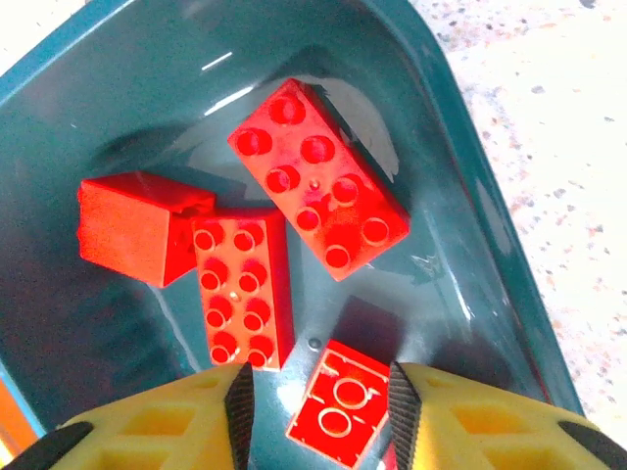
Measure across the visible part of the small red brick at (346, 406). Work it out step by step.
True size: about 3.1 cm
Opposite edges: (308, 389), (383, 424)
Size in pixels = sqrt((383 - 308)^2 + (424 - 389)^2) = 83 px
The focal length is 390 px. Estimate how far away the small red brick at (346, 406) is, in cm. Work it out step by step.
Depth = focal length * true size / size in pixels = 390 * 3.1 / 83 = 14.6 cm
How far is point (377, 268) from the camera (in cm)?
15.2
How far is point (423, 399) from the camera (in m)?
0.069
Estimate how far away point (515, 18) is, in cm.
12.0
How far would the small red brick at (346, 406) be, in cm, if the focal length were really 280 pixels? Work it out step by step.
Depth = focal length * true size / size in pixels = 280 * 3.1 / 83 = 10.5 cm
